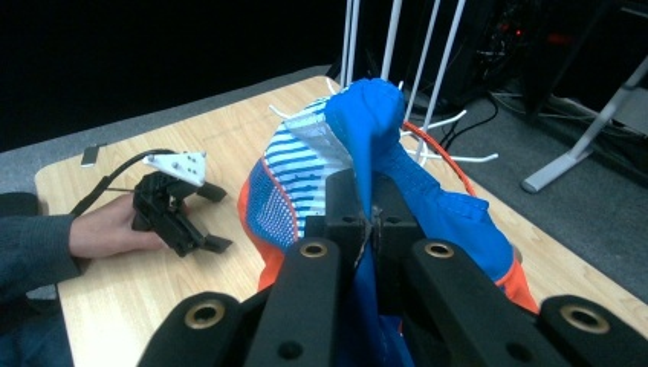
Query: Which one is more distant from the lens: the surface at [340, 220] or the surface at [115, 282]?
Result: surface at [115, 282]
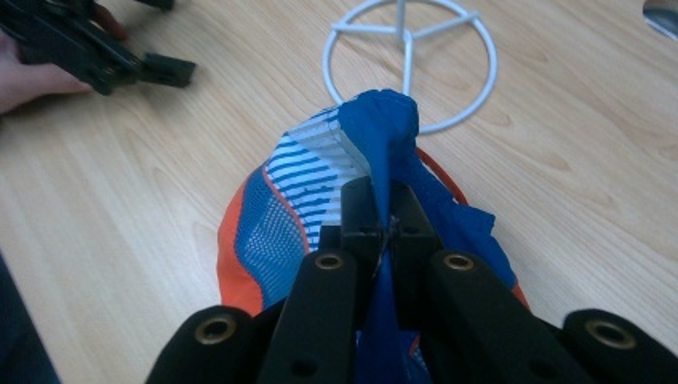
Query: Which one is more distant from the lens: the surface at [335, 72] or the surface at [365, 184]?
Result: surface at [335, 72]
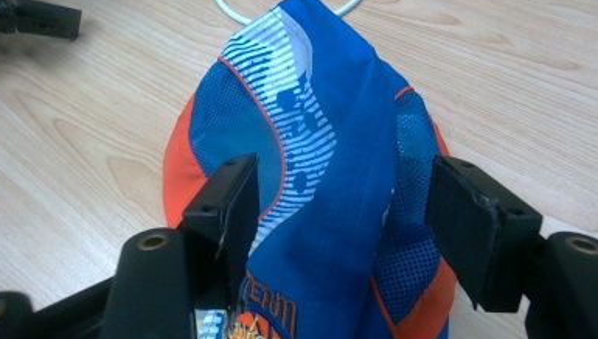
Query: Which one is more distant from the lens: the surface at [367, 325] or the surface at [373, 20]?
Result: surface at [373, 20]
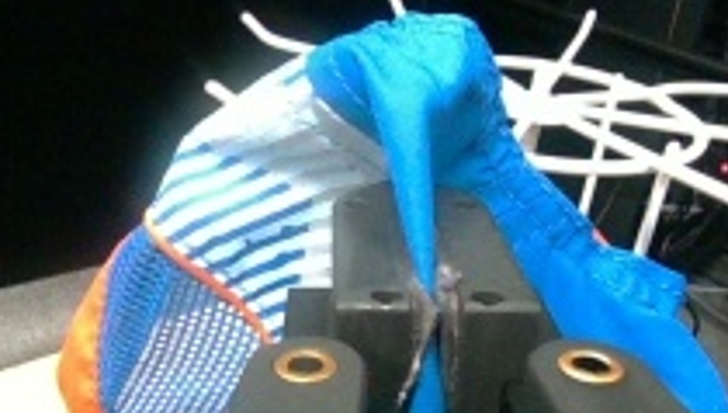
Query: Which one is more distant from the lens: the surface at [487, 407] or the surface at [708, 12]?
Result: surface at [708, 12]
